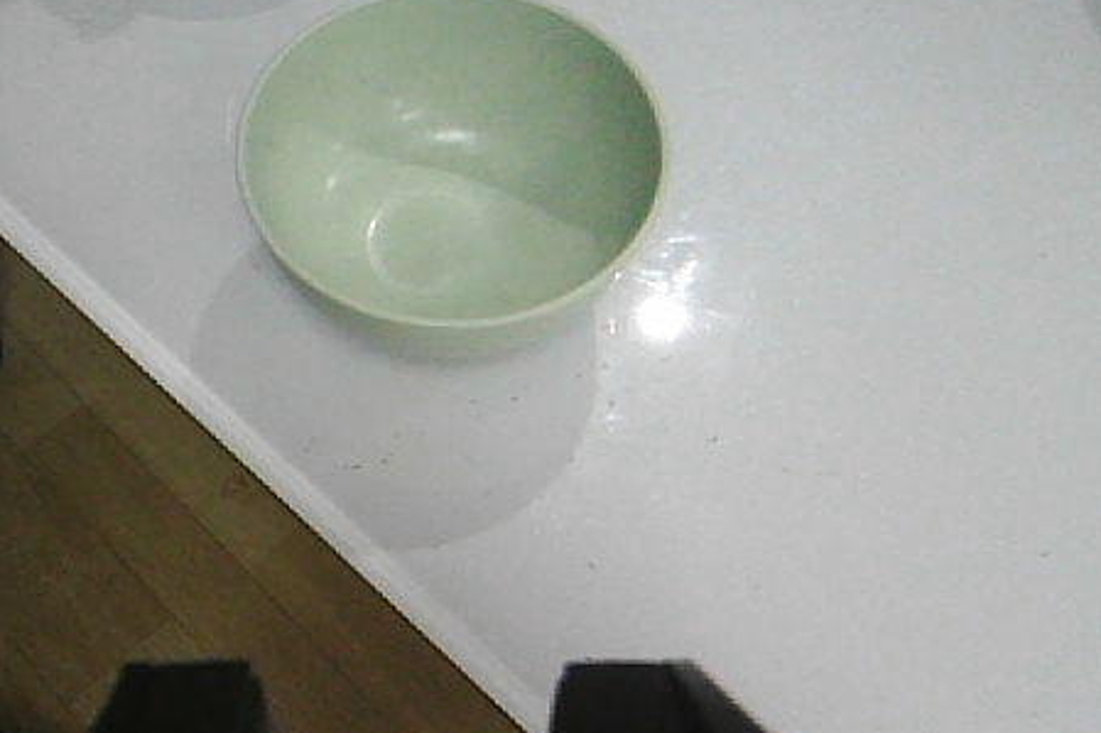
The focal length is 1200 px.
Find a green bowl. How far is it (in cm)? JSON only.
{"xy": [452, 150], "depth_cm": 43.0}
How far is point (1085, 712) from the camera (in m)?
0.35
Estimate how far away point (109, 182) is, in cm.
44.3
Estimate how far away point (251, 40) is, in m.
0.47
